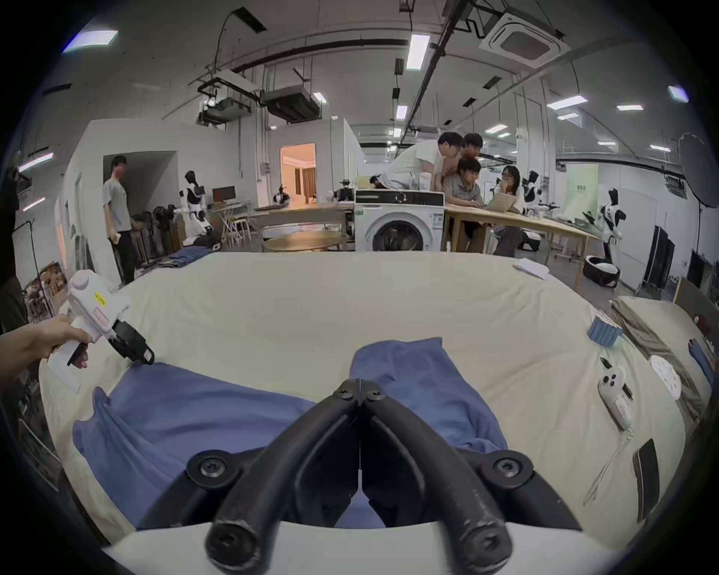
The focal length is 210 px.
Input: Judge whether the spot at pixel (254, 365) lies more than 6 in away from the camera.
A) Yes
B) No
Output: A
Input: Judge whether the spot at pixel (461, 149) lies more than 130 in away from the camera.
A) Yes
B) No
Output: B
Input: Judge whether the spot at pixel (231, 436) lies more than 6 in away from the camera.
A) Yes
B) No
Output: A
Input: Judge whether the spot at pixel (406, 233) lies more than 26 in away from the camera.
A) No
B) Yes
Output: B
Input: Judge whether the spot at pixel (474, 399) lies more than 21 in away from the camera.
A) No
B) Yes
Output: A
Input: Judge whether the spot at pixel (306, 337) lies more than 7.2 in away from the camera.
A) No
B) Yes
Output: B
